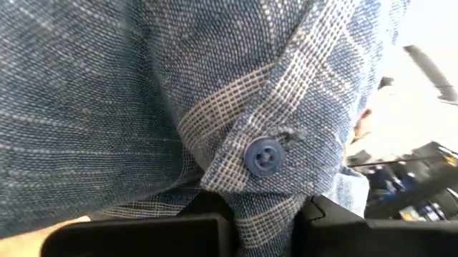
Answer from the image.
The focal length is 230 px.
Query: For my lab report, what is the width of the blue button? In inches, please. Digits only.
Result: 0.4
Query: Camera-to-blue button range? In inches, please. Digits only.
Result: 2.6
